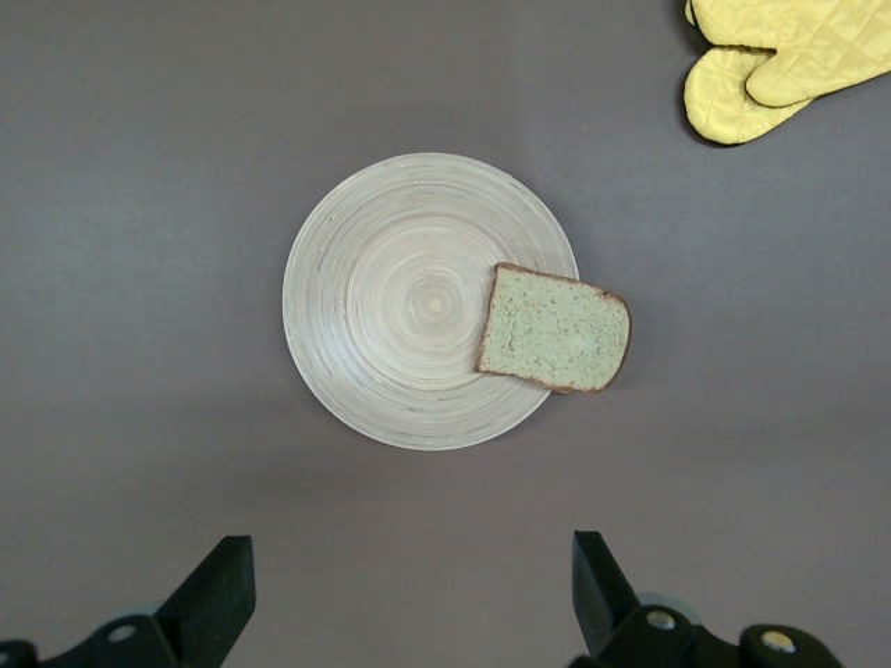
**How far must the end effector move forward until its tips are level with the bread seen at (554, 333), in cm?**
37

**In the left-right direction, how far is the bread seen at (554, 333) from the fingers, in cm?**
right: 11

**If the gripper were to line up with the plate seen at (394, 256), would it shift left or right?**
left

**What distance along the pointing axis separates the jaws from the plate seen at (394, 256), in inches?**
16

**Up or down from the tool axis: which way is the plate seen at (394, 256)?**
up

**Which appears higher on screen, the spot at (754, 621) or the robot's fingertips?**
the robot's fingertips

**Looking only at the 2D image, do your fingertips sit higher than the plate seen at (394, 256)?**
no

